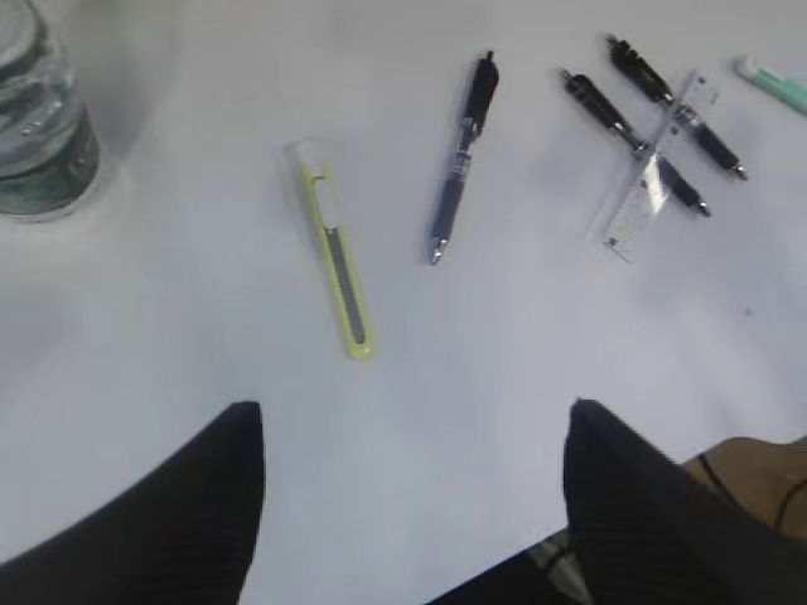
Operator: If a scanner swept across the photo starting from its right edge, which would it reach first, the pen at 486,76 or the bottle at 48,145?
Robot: the pen
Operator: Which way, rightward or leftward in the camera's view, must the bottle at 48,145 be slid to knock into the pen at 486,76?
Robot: rightward
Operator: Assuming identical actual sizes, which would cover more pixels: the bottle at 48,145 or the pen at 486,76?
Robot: the bottle
